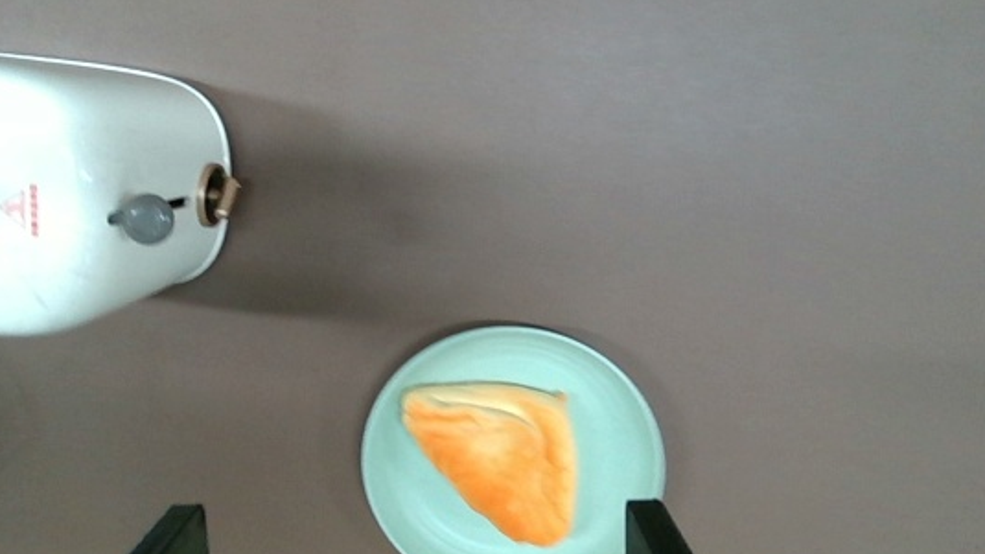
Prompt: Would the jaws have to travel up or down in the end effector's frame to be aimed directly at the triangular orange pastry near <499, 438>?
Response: Down

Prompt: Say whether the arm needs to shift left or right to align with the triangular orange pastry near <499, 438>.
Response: Right

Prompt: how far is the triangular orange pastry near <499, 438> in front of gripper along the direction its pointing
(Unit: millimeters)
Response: Around 281 mm

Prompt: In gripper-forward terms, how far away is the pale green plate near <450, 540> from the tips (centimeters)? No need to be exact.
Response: Around 32 cm

